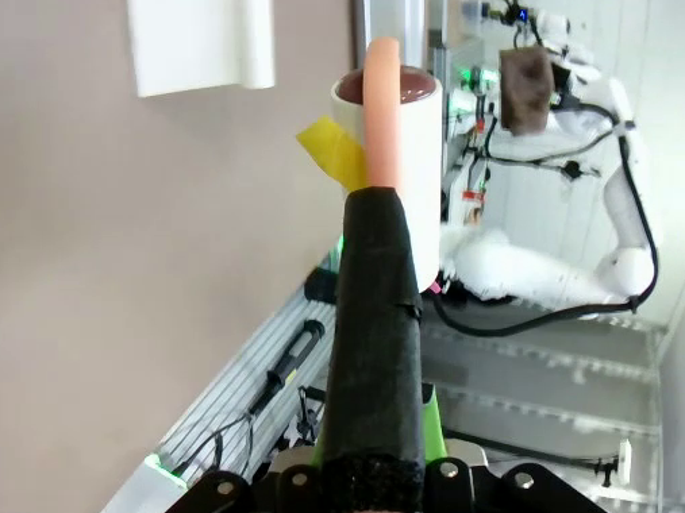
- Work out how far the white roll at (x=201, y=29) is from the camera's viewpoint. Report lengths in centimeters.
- 34.6 cm.
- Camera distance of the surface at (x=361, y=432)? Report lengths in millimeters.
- 89 mm.
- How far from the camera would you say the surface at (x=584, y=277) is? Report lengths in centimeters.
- 95.0 cm.
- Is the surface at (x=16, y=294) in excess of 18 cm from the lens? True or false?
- True.
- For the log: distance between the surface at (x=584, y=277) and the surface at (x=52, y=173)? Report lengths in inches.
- 38.1 in.
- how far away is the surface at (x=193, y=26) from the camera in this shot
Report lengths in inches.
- 13.5 in.
